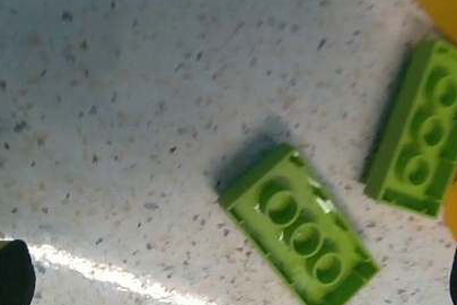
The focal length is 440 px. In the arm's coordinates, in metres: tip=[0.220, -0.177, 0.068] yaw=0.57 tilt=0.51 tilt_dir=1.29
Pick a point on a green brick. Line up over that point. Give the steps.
Green brick: at (298, 232)
Spot straight below the gripper: (175, 183)
Gap right in the picture ≈ 0.042 m
Gap up in the picture ≈ -0.021 m
Picture right, in the arm's axes = (cos(yaw), sin(yaw)) = (cos(0.57), sin(0.57)) = (0.842, 0.540)
Picture up, in the arm's axes = (-sin(yaw), cos(yaw)) = (-0.540, 0.842)
Move = gap right × picture right + gap up × picture up = 0.042 × (0.842, 0.540) + (-0.021) × (-0.540, 0.842) = (0.047, 0.005) m
New position = tip + move = (0.220, -0.177) + (0.047, 0.005) = (0.267, -0.172) m
Length of the move = √(0.047² + 0.005²) = 0.047 m
Already lined up (within 0.02 m)? 0.047 ≥ 0.02, so no
